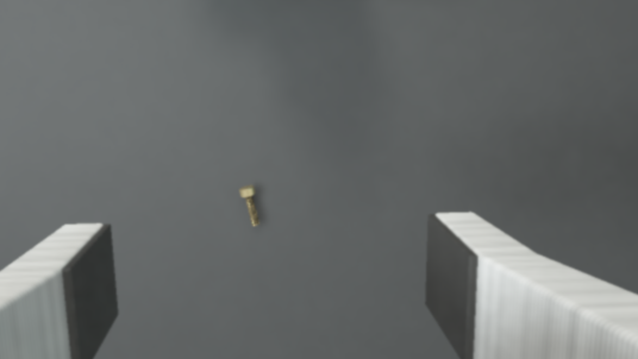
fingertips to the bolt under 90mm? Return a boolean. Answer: False
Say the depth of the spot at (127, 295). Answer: ~300mm
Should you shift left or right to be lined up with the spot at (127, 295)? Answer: Left
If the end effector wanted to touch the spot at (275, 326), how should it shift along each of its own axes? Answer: Right: 5mm / down: 130mm / forward: 177mm
